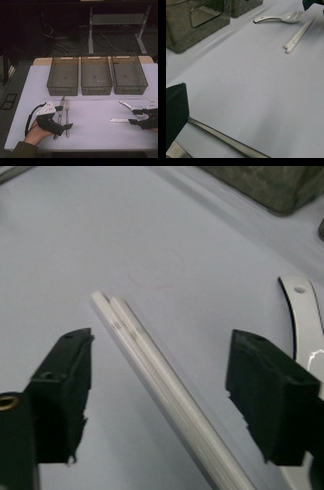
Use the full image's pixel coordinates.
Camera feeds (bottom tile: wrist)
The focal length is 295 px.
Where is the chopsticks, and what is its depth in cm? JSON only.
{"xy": [162, 374], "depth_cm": 16.0}
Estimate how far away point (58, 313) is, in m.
0.194
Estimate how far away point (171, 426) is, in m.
0.145
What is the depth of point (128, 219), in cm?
23.6
